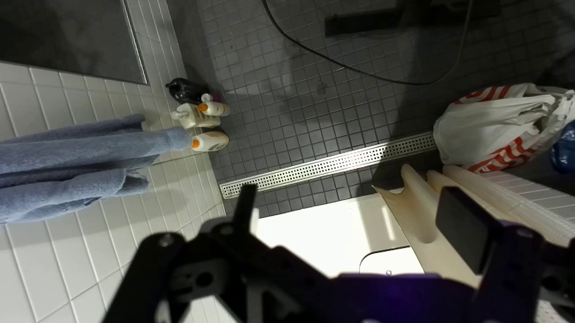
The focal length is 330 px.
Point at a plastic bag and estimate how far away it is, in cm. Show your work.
Location: (494, 125)
Edges: (500, 86), (510, 167)
Apparent size = √((510 − 500)² + (167 − 86)²) = 82 px
Actual size ≈ 26.7 cm
Distance from the camera = focal length × actual size / apparent size = 330 × 26.7 / 82 = 107.5 cm
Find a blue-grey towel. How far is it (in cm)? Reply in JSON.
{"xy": [90, 156], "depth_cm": 66.2}
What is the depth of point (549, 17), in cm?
114.2
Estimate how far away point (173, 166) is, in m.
1.196
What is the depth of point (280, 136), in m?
1.418
